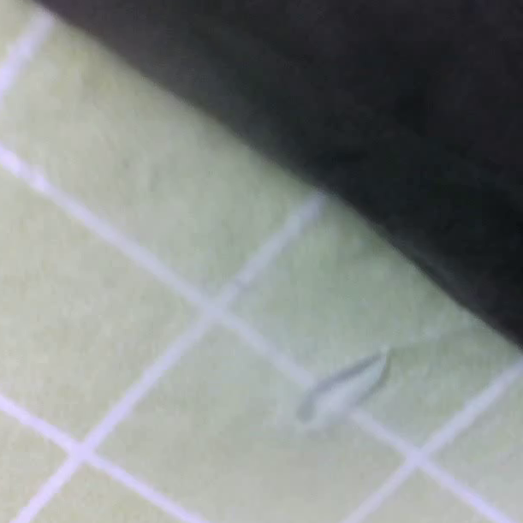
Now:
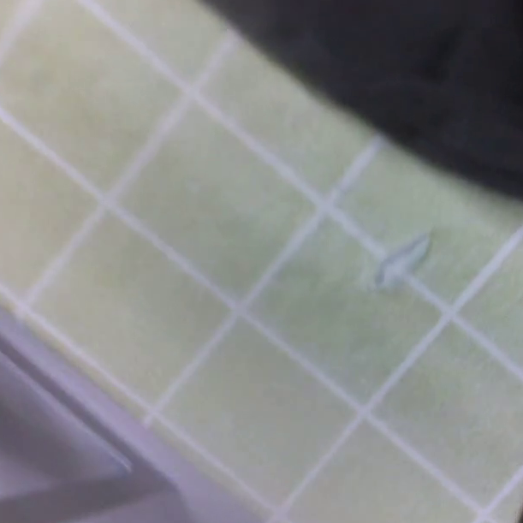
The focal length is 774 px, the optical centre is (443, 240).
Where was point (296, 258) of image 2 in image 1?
[170, 383]
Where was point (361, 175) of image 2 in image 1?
[273, 264]
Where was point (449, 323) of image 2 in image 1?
[417, 472]
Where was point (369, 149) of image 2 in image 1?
[290, 225]
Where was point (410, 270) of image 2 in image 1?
[355, 403]
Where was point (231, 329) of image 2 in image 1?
[74, 479]
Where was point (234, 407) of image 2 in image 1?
out of view
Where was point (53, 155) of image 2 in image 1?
out of view
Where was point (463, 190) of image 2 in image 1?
[444, 291]
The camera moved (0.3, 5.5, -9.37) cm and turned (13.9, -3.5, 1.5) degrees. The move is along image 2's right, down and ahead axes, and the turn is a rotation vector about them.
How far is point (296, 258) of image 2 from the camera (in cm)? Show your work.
Match in image 1: (170, 383)
Lens distortion: small
Corrected for the turn = (170, 383) rotated by (-13.9, 3.5, -1.5) degrees = (210, 593)
Parallax in y = 593 - 258 = 335 px
Pixels from centre = 593 - 240 = 353 px
Depth = (focal length · move down - pixels from centre · move ahead) / parallax = (774 · 5.5 - 353 · (-9.37)) / 335 = (4257 - (-3307.61)) / 335 = 7564.61 / 335 = 22.6 cm
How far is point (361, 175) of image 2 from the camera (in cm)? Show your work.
Match in image 1: (273, 264)
Lens distortion: small
Corrected for the turn = (273, 264) rotated by (-13.9, 3.5, -1.5) degrees = (320, 460)
Parallax in y = 460 - 175 = 285 px
Pixels from centre = 460 - 240 = 220 px
Depth = (focal length · move down - pixels from centre · move ahead) / parallax = (774 · 5.5 - 220 · (-9.37)) / 285 = (4257 - (-2061.4)) / 285 = 6318.4 / 285 = 22.2 cm
